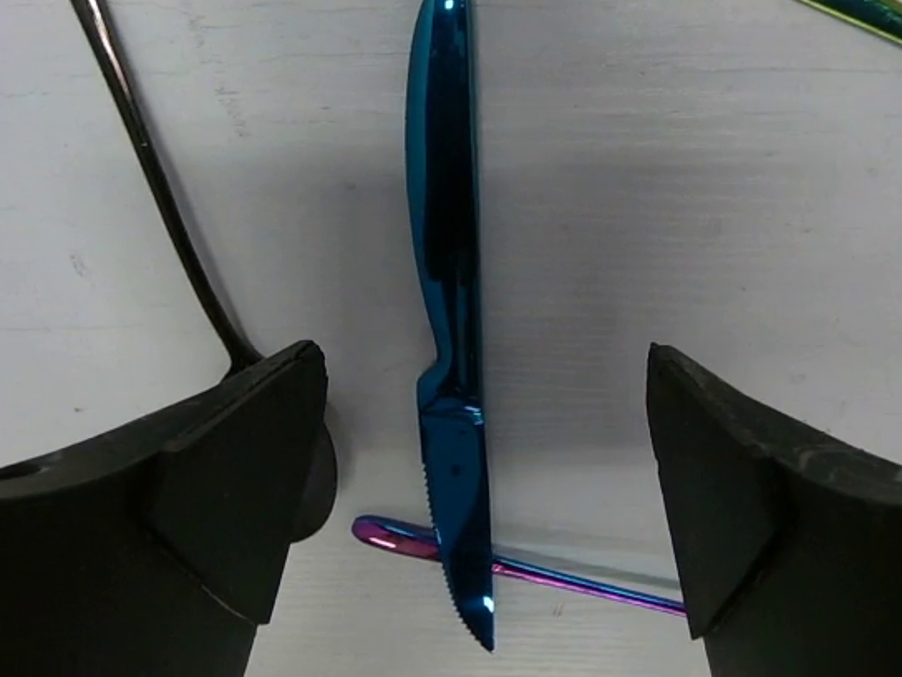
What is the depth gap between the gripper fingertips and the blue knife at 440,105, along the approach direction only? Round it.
0.04 m.
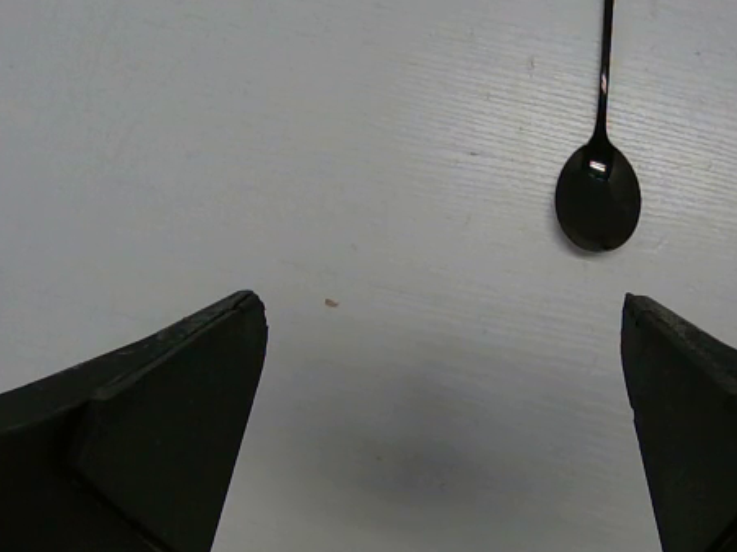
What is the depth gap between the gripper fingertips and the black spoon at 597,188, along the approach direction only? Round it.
0.12 m.
